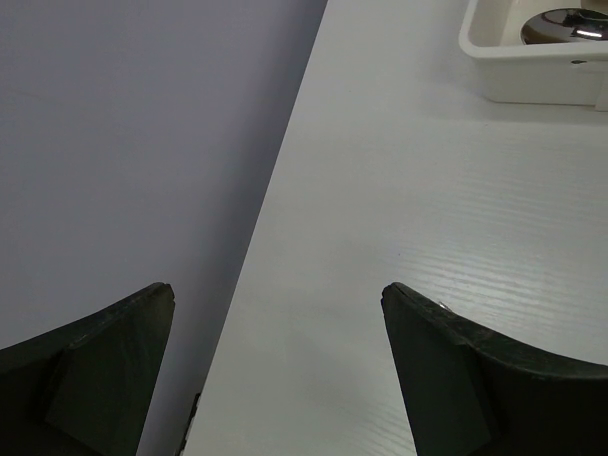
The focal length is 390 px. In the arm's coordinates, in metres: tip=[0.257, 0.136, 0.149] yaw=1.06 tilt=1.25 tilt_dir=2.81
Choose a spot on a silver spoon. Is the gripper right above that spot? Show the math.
Silver spoon: at (562, 25)
Spot straight below the gripper: (379, 324)
Gap right in the picture ≈ 0.131 m
Gap up in the picture ≈ 0.156 m
Picture right, in the arm's axes = (cos(yaw), sin(yaw)) = (cos(1.06), sin(1.06)) = (0.489, 0.872)
Picture up, in the arm's axes = (-sin(yaw), cos(yaw)) = (-0.872, 0.489)
Move = gap right × picture right + gap up × picture up = 0.131 × (0.489, 0.872) + 0.156 × (-0.872, 0.489) = (-0.072, 0.191) m
New position = tip + move = (0.257, 0.136) + (-0.072, 0.191) = (0.185, 0.327) m
Length of the move = √((-0.072)² + 0.191²) = 0.204 m
Lined up (within 0.02 m)? 0.204 ≥ 0.02, so no
